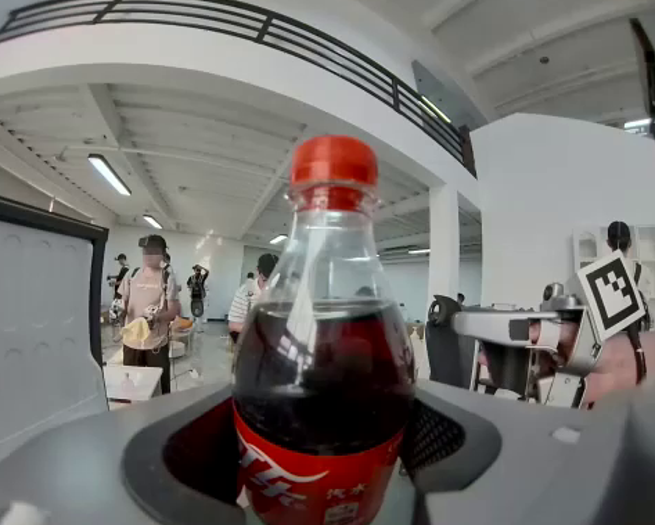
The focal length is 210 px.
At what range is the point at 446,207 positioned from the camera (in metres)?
2.092

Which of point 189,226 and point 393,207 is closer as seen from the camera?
point 393,207

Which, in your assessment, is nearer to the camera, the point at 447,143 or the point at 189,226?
the point at 447,143

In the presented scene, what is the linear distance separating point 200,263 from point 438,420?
5.375 m

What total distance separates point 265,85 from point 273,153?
107.2 centimetres

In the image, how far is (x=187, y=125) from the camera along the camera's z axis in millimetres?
1631

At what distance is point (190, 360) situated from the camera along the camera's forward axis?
108.41 inches

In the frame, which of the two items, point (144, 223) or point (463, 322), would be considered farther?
point (144, 223)

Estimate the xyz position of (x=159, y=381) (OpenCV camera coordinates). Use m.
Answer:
(-1.064, 0.750, 0.975)

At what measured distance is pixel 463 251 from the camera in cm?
395.7

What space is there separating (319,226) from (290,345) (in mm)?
50

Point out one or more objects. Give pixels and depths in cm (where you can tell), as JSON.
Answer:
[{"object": "cola bottle", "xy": [320, 396], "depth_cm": 6.7}, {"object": "dark-framed fridge door", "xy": [4, 324]}]

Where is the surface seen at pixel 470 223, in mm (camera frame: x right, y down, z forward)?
(2265, -640, 2993)

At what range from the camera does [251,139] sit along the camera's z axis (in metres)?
1.948

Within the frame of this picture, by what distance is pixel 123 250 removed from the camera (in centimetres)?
360.6

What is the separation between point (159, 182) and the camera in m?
2.633

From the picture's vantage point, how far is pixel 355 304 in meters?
0.080

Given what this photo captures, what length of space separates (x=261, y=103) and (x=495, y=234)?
2.845 m
